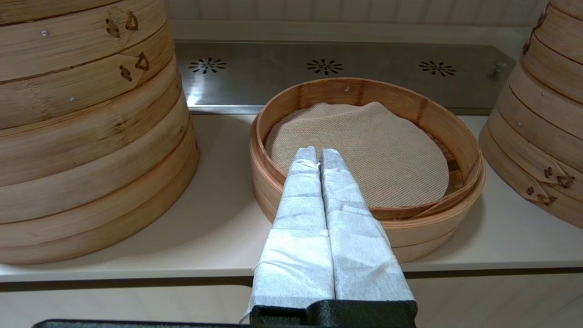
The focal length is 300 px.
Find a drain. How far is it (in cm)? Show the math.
Location: (205, 65)
Opposite edges: (188, 67), (225, 64)
Span in the image = √((225 - 188)² + (67 - 64)²) = 37 px
Real span ≈ 7.4 cm
Distance = focal length × real span / span in the image = 300 × 7.4 / 37 = 60.0 cm
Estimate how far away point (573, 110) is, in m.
0.303
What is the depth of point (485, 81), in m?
0.597
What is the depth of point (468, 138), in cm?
35.7
